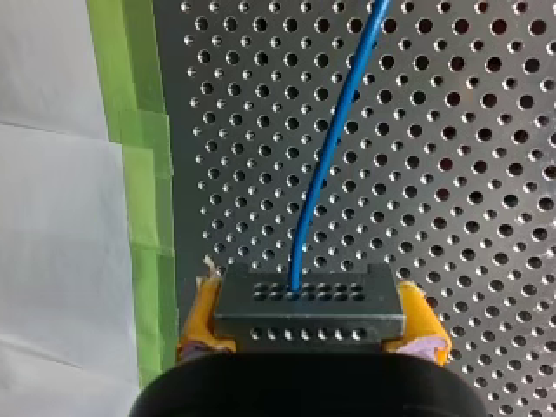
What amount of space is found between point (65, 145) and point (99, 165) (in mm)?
33

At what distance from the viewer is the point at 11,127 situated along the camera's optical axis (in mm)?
430

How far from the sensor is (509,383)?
1.198ft

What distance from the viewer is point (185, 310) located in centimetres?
44.0

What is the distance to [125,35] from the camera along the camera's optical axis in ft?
1.197

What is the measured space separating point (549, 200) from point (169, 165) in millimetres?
260

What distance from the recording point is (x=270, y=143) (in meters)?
0.358

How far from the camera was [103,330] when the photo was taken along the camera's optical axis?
48.8cm

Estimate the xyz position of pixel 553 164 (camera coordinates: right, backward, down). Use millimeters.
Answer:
(162, -303, -26)

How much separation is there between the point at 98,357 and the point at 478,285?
356 mm

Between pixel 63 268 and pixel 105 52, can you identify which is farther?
pixel 63 268

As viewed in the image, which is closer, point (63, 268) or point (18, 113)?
point (18, 113)

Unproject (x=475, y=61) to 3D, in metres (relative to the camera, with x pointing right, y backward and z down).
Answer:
(0.113, -0.298, -0.084)

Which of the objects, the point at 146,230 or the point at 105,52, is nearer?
the point at 105,52

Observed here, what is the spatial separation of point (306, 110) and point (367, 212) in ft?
0.262

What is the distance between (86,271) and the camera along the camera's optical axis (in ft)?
1.534

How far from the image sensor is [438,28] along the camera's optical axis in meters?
0.298
